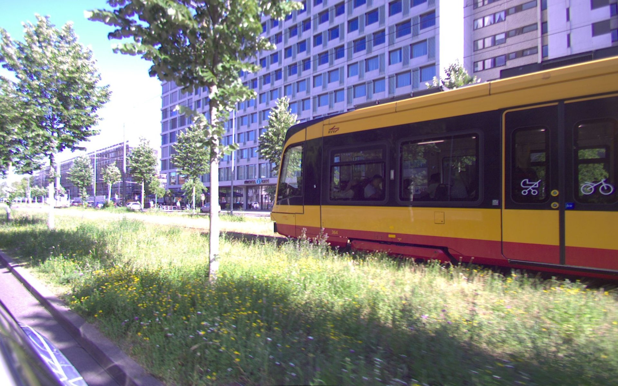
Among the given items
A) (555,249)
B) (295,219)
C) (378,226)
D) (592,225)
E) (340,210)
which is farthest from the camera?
(295,219)

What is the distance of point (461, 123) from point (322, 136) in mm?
3005

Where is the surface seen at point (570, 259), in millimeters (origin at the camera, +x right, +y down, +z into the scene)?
(3821, 941, 4610)

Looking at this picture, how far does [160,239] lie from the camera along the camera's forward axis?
366 inches

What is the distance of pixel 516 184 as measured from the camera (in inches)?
198

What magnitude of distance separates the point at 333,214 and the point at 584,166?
14.3 feet

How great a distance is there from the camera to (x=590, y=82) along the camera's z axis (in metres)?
4.54

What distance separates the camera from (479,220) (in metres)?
5.34

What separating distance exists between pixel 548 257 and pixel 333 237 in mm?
4094

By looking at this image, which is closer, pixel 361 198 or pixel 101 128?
pixel 361 198

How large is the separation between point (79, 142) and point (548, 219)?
13486mm

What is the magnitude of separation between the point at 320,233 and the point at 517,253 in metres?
3.81

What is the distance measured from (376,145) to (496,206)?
2.55 meters

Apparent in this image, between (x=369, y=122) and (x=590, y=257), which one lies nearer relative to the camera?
(x=590, y=257)

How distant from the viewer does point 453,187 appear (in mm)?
5694

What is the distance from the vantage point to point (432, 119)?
591cm

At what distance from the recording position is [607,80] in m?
4.43

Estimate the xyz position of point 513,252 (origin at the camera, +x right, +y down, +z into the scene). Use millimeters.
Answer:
(3286, 934, 5041)

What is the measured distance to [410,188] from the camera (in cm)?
626

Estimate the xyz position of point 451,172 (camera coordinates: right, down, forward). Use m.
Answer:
(2.62, -0.34, 5.71)

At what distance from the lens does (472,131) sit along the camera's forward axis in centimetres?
551

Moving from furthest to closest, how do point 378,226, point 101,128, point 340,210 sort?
1. point 101,128
2. point 340,210
3. point 378,226

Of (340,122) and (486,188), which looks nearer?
(486,188)
